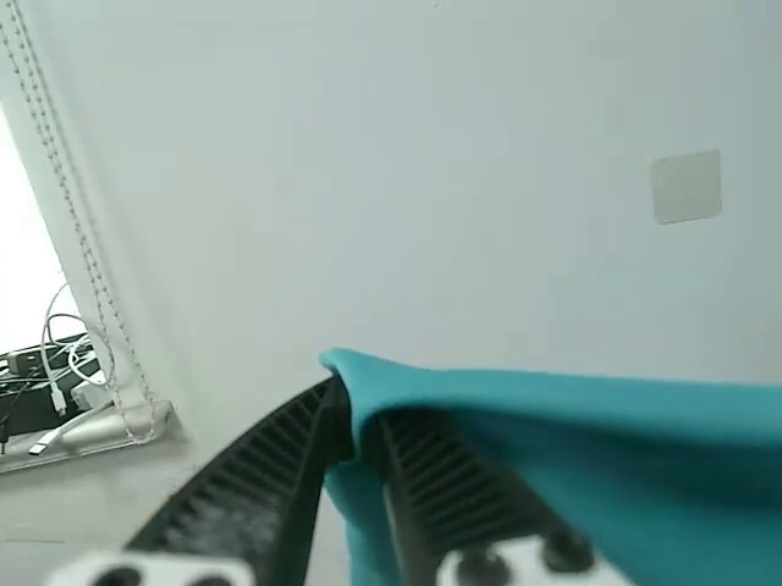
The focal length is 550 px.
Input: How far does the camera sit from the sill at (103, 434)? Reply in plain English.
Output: The z-distance from the camera to the sill at (103, 434) is 609 millimetres.
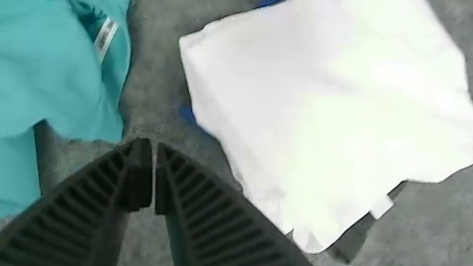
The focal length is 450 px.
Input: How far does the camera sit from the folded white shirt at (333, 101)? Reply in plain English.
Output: The z-distance from the camera to the folded white shirt at (333, 101) is 271 millimetres.
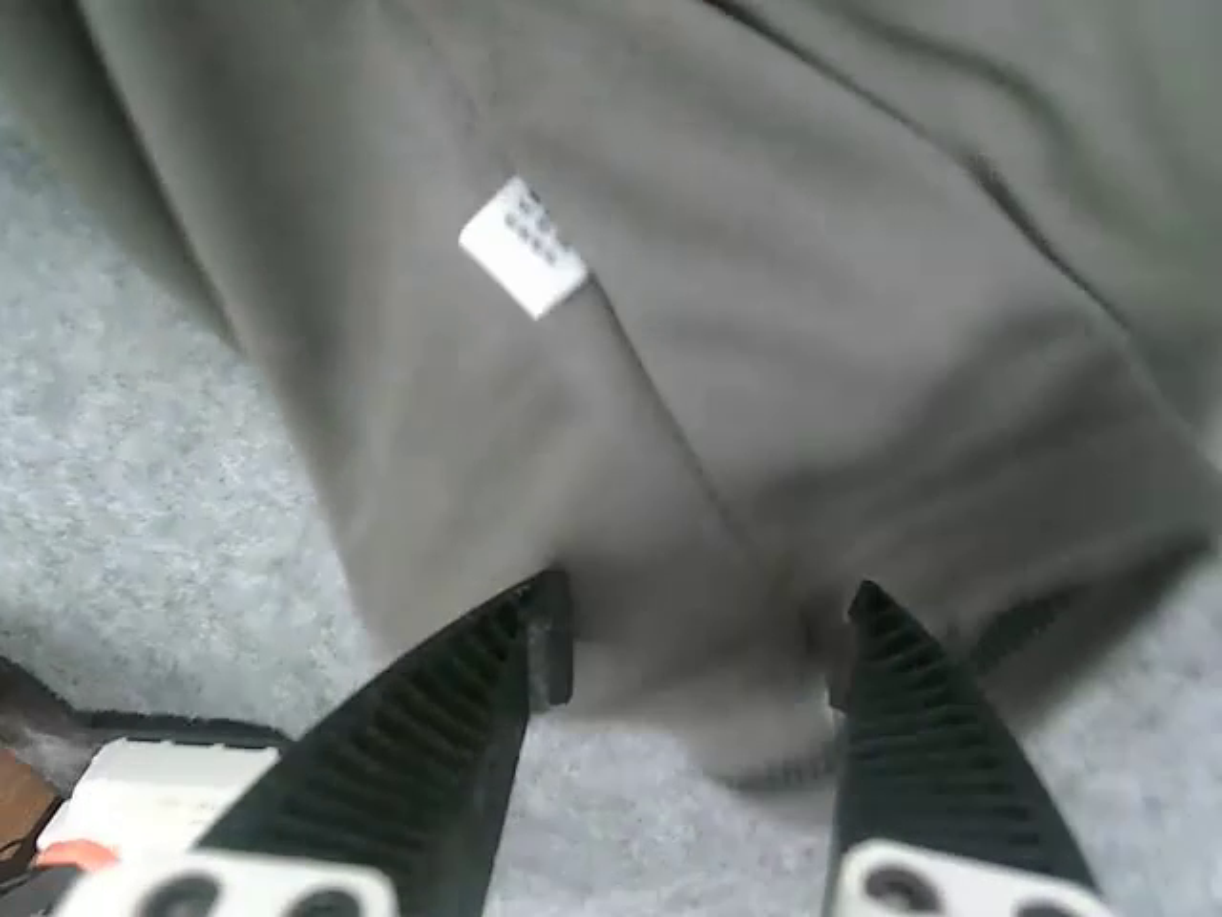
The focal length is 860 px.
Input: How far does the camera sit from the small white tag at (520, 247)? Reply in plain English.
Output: The z-distance from the camera to the small white tag at (520, 247) is 144 millimetres.
